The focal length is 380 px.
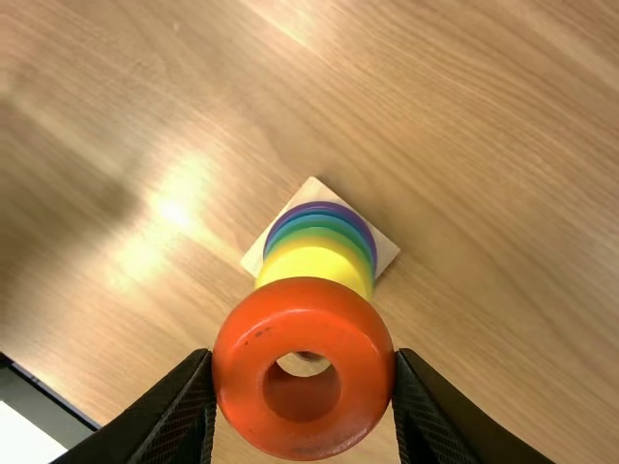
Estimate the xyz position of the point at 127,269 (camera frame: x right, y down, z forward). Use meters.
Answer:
(-0.140, 0.028, 0.298)

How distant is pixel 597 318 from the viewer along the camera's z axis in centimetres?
28.6

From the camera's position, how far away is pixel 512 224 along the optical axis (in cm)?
28.3

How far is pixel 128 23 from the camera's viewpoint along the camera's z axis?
0.283 m

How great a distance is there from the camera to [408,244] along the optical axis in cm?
28.8

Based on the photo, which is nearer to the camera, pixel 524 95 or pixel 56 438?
pixel 524 95

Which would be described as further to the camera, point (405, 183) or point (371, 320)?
point (405, 183)

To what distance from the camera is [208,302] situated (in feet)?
0.975

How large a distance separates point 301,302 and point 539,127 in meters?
0.277

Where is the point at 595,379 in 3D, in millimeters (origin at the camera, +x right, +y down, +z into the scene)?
(228, 114, 290)

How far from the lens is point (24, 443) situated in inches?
12.58

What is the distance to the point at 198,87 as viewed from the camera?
0.933 ft

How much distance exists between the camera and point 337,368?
0.284ft

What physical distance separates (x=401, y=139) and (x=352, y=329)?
22.6 cm

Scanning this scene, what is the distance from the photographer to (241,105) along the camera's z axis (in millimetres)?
284

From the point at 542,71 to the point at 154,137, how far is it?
11.61 inches

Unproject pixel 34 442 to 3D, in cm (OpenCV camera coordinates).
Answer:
(-23.1, 18.0, 31.9)

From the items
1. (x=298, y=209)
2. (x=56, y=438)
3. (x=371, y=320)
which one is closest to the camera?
(x=371, y=320)

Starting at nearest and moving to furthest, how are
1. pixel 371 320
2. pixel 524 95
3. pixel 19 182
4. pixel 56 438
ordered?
pixel 371 320 → pixel 524 95 → pixel 19 182 → pixel 56 438

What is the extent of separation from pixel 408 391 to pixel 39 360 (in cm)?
33.8

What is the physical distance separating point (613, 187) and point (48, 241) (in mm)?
439

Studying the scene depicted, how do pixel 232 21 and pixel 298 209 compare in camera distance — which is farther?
pixel 232 21

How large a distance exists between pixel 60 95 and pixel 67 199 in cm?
8.1
